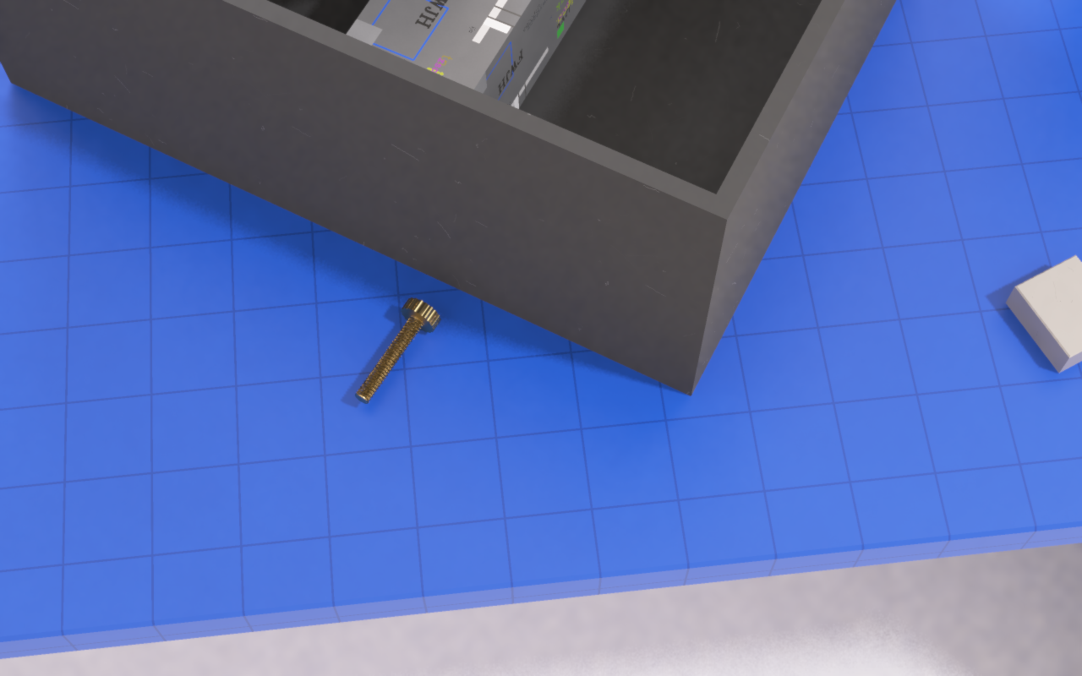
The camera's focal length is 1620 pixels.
depth at point <569, 238> = 71 centimeters
depth at the block at <1053, 312> = 79 centimeters
depth at the bolt at <414, 323> = 79 centimeters
